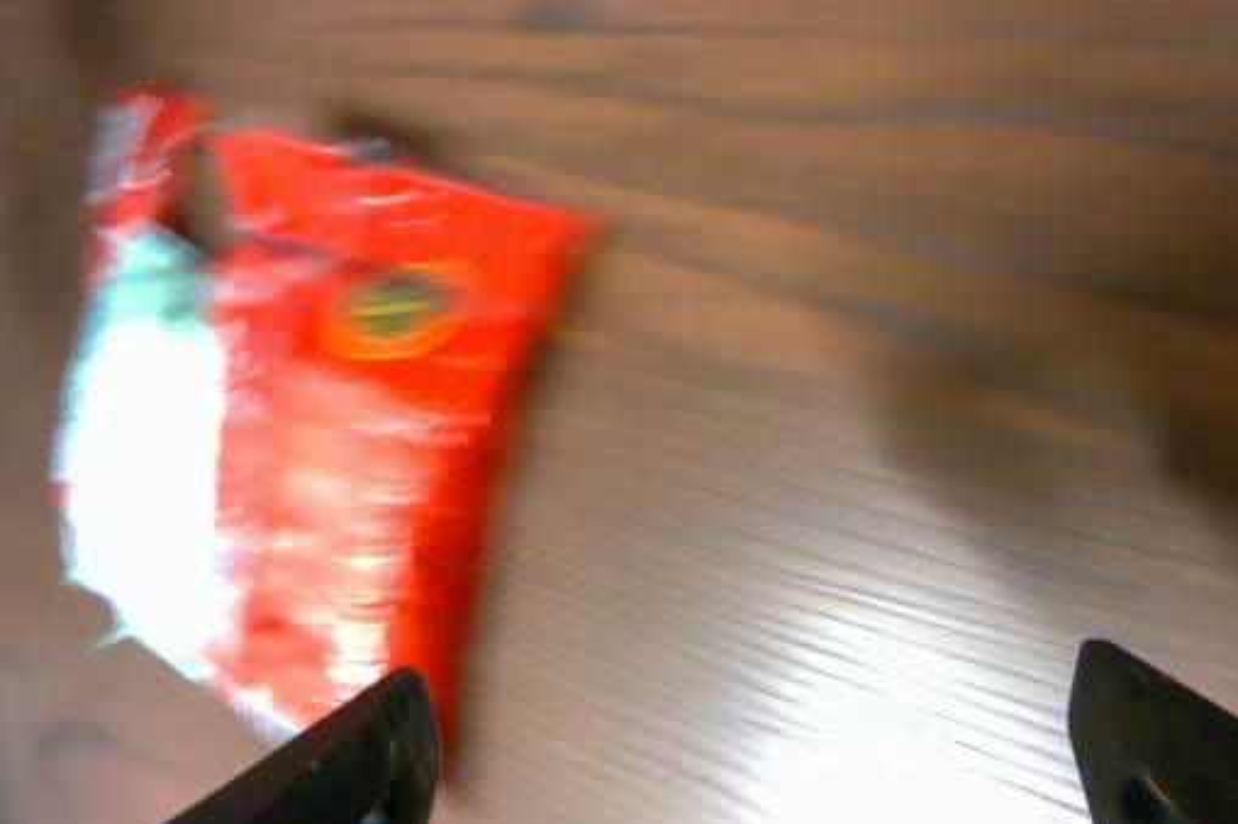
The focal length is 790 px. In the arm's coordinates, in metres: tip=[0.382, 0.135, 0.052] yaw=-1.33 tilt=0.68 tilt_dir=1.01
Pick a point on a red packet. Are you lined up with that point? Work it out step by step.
Red packet: at (391, 288)
Going straight down, the gripper lands at: (894, 635)
Gap right in the picture ≈ -0.108 m
Gap up in the picture ≈ 0.071 m
Picture right, in the arm's axes = (cos(yaw), sin(yaw)) = (cos(-1.33), sin(-1.33)) = (0.238, -0.971)
Picture up, in the arm's axes = (-sin(yaw), cos(yaw)) = (0.971, 0.238)
Move = gap right × picture right + gap up × picture up = -0.108 × (0.238, -0.971) + 0.071 × (0.971, 0.238) = (0.043, 0.122) m
Goal = tip + move = (0.382, 0.135) + (0.043, 0.122) = (0.425, 0.257) m
Length of the move = √(0.043² + 0.122²) = 0.129 m
Lined up (within 0.02 m)? 0.129 ≥ 0.02, so no
